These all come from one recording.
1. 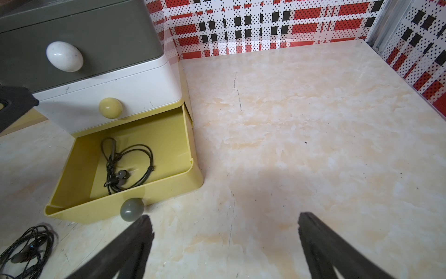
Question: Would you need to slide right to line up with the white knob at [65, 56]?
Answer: No

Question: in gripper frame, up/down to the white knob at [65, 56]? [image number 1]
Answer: 3.4 in up

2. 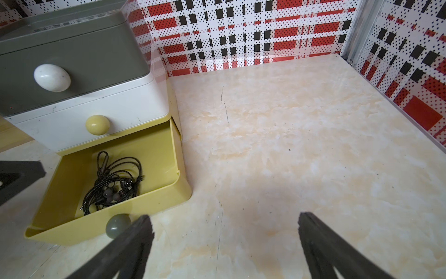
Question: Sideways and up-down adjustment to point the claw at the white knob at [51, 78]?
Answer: 7.8 in to the left and 2.5 in up

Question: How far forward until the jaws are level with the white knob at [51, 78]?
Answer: 4.8 in

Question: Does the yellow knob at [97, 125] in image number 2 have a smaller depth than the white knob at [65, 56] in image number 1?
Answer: No

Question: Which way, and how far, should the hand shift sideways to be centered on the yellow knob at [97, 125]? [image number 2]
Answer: 7.4 in to the left

